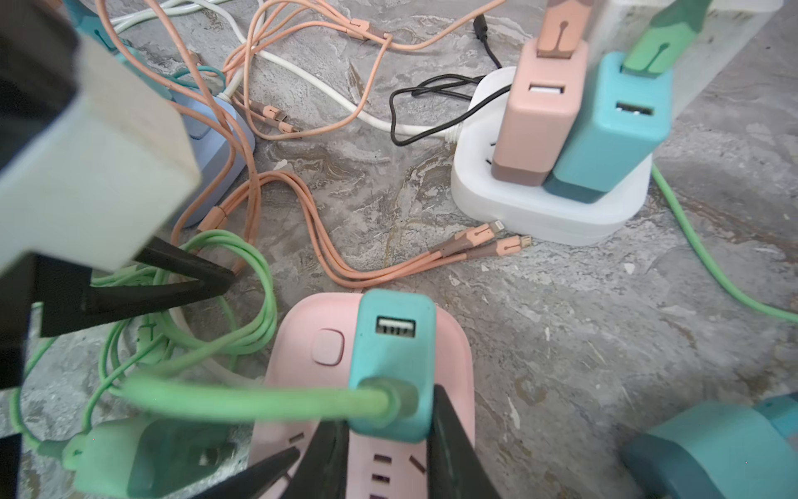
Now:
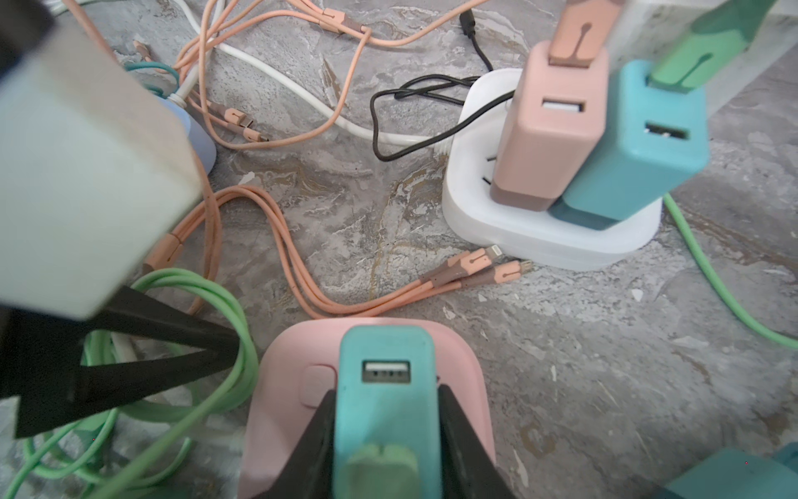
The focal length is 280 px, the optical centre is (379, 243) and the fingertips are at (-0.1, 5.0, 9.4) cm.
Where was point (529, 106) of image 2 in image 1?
[518, 90]
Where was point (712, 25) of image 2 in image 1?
[665, 19]
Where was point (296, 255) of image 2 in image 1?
[322, 229]
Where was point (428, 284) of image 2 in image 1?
[437, 254]
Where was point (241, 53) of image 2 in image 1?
[278, 59]
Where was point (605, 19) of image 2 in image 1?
[579, 17]
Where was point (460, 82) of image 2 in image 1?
[471, 80]
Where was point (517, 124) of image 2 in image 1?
[506, 105]
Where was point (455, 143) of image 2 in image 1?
[463, 132]
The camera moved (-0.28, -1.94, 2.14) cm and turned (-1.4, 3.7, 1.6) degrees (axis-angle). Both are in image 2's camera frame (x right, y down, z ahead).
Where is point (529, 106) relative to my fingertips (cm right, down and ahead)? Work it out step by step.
In image 1: (518, 90)
Lens distortion: small
With the camera's turn undone = (518, 90) rotated by (1.4, -3.7, -1.6) degrees = (494, 82)
Shift in x = 494 − 529 = -35 px
Pixels from centre = 494 − 379 = 115 px
Depth = (focal length × move right − pixels from centre × move ahead) ÷ shift = (280 × (-0.28) − 115 × 2.14) ÷ (-35) = (-78.4 − 246.1) ÷ (-35) = -324.5 ÷ (-35) = 9.3 cm
Right of the camera ≈ 5.0 cm
Down from the camera ≈ -4.3 cm
From the fingertips = (right, down, depth) − fingertips = (5.0, -4.3, 9.3) − (-0.1, 5.0, 9.4) = (5.1, -9.3, -0.1) cm
Between the fingers? no
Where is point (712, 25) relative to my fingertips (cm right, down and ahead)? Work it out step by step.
In image 1: (665, 19)
Lens distortion: small
With the camera's turn undone = (665, 19) rotated by (1.4, -3.7, -1.6) degrees = (629, 14)
Shift in x = 629 − 712 = -83 px
Pixels from centre = 629 − 379 = 250 px
Depth = (focal length × move right − pixels from centre × move ahead) ÷ shift = (280 × (-0.28) − 250 × 2.14) ÷ (-83) = (-78.4 − 535) ÷ (-83) = -613.4 ÷ (-83) = 7.4 cm
Right of the camera ≈ 8.8 cm
Down from the camera ≈ -5.4 cm
From the fingertips = (right, down, depth) − fingertips = (8.8, -5.4, 7.4) − (-0.1, 5.0, 9.4) = (8.9, -10.4, -2.0) cm
Between the fingers? no
